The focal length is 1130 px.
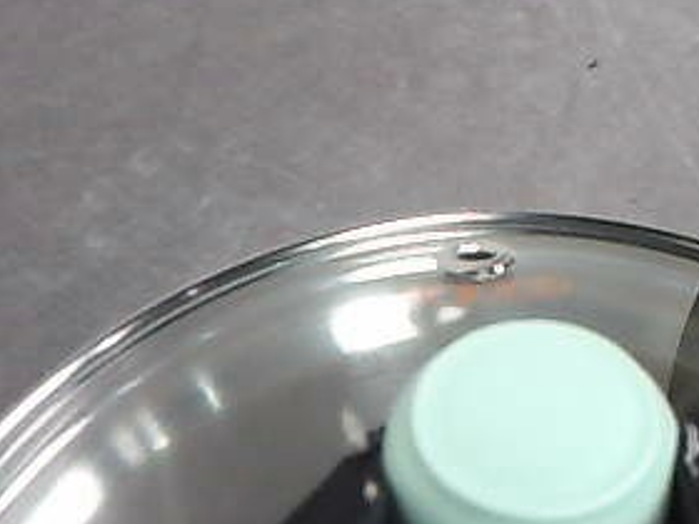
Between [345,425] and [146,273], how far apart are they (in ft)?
0.79

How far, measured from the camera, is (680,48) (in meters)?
0.48

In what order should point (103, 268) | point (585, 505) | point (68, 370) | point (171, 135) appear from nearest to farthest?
point (585, 505)
point (68, 370)
point (103, 268)
point (171, 135)

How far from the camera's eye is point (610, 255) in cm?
17.5

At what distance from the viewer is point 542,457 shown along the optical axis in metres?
0.10

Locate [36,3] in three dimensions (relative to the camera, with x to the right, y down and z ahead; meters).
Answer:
(-0.138, -0.116, 0.530)

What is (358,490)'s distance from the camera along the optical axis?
10.5 centimetres

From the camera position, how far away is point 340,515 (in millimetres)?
101

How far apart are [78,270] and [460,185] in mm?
136

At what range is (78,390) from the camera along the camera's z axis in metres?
0.16

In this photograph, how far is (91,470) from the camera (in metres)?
0.17

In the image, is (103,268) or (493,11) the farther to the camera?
(493,11)

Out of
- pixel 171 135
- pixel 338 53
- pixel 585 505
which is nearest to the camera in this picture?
pixel 585 505

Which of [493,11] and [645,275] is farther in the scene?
[493,11]

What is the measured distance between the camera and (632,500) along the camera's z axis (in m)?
0.10

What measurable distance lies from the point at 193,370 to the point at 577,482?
3.27 inches

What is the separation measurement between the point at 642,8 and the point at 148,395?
1.315 ft

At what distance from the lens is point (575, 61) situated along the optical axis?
481 mm

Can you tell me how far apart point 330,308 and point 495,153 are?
276 millimetres

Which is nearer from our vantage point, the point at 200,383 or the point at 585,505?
the point at 585,505

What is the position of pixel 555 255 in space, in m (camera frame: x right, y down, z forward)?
(0.032, -0.001, 0.176)

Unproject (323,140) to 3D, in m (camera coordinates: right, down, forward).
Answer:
(-0.010, -0.048, 0.450)

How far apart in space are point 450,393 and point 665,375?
0.07 m
